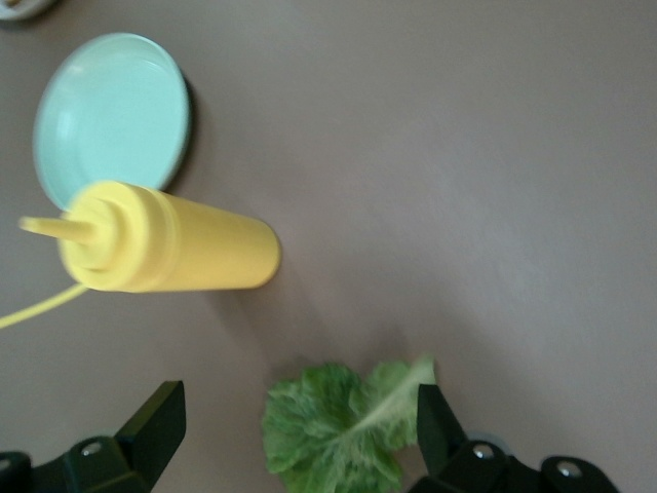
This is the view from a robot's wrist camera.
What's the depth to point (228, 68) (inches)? 15.7 inches
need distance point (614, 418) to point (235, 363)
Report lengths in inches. 11.7 inches
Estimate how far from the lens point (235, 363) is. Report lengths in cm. 36.4 centimeters
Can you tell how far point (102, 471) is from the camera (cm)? 9.7 centimeters
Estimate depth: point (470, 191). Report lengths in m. 0.314 meters
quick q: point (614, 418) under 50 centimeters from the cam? yes
